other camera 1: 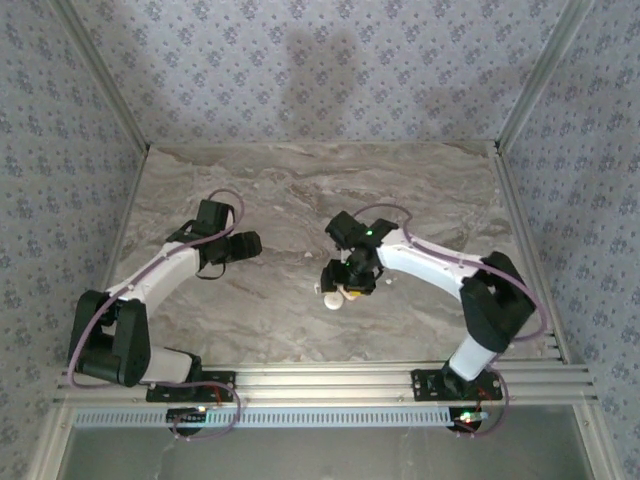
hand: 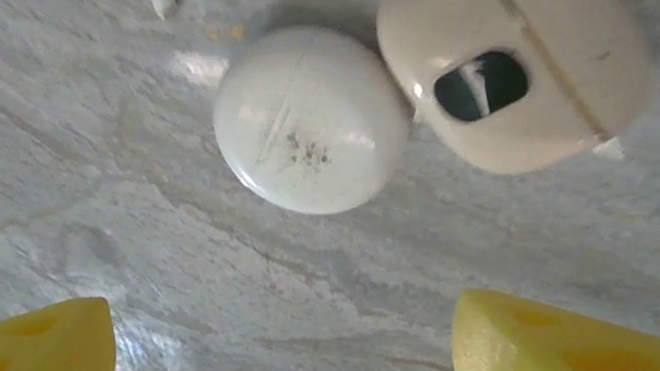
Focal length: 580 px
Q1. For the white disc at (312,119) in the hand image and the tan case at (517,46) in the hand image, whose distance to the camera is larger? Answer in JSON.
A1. {"value": "white disc"}

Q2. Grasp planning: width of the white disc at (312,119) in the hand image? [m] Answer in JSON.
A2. {"value_m": 0.047}

